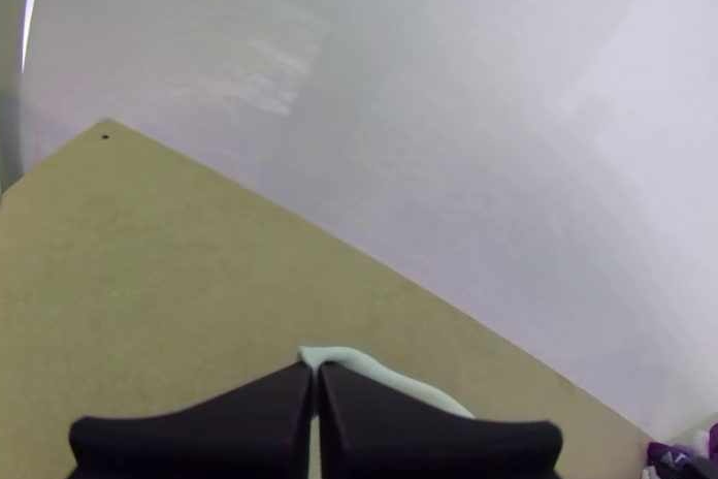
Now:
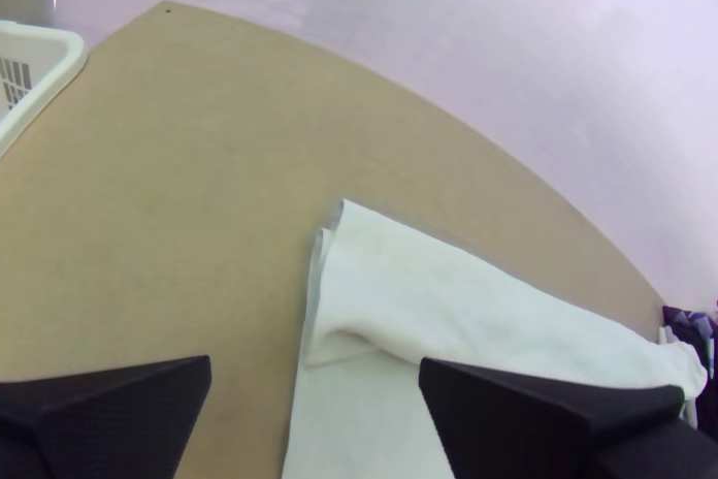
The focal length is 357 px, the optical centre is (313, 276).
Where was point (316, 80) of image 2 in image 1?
[269, 266]
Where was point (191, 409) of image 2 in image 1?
on the gripper
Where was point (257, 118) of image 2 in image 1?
[182, 340]
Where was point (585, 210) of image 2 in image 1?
[572, 359]
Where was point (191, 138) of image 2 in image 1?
[95, 372]
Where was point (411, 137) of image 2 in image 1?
[384, 347]
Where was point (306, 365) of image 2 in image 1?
out of view
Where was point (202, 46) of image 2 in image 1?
[131, 205]
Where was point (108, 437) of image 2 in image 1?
on the gripper
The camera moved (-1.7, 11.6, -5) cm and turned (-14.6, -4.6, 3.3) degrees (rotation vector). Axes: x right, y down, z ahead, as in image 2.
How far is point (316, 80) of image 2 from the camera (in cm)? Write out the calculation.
Match in image 1: (269, 266)
Lens distortion: too large to triangulate
Estimated depth ≈ 30.6 cm
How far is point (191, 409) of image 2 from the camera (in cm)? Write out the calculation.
Match in image 1: it moves with the camera, so can't triangulate
Estimated depth ≈ 9.1 cm
